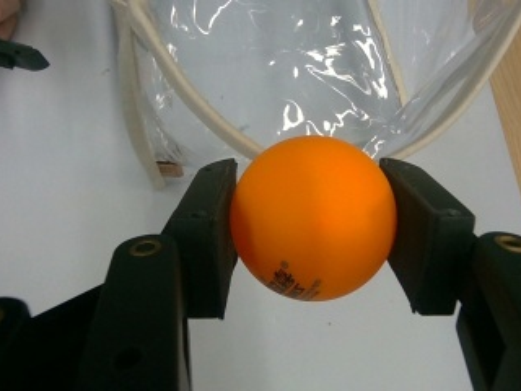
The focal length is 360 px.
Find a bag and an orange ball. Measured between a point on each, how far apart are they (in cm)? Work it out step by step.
Bag: pixel (251, 74), depth ≈ 33.7 cm
Orange ball: pixel (313, 207), depth ≈ 8.1 cm
Difference in the image plane ≈ 12.4 cm
Depth difference = 33.7 - 8.1 = 25.6 cm
Distance = √(difference in the image plane² + depth difference²) = √(12.4² + 25.6²) = 28.4 cm
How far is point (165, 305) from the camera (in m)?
0.057
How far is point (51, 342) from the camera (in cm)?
6.2
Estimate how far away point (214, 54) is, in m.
0.337
